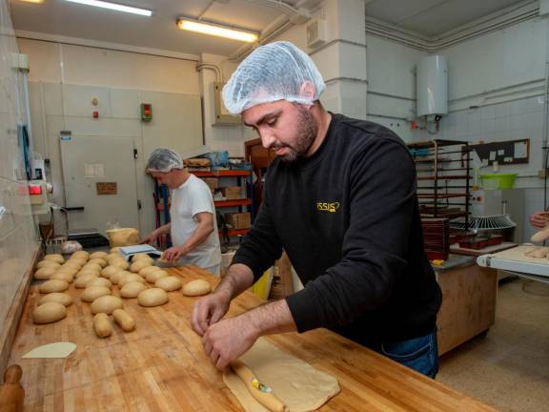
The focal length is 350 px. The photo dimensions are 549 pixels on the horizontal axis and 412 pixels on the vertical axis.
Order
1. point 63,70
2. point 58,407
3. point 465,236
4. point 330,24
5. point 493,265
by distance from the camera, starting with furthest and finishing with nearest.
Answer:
1. point 63,70
2. point 330,24
3. point 465,236
4. point 493,265
5. point 58,407

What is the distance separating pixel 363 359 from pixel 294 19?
3.74 m

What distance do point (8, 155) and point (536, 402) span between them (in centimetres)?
326

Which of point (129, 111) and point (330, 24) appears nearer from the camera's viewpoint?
point (330, 24)

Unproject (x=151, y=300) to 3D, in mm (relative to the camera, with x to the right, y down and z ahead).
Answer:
(-492, 376, 1367)

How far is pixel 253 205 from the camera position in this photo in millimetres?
4944

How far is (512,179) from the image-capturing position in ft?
13.4

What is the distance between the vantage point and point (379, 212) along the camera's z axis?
33.3 inches

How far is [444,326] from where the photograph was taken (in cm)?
256

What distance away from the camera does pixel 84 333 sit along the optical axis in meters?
1.15

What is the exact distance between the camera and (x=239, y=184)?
16.4ft

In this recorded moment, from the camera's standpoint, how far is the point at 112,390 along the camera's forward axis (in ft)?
2.69

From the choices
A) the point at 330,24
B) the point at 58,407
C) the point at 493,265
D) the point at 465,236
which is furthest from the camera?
the point at 330,24

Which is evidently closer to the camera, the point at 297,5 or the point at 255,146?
the point at 297,5

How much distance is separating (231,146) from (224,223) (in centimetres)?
145

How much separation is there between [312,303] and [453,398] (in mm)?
345

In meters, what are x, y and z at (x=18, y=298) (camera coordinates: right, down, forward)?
(-1.01, 0.36, 1.33)

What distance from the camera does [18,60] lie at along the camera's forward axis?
2.74 meters

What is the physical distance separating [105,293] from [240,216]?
125 inches

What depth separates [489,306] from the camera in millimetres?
2966

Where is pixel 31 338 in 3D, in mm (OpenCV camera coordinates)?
(-806, 438, 1125)

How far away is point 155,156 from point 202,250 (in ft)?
2.45

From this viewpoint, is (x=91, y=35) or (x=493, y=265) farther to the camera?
(x=91, y=35)
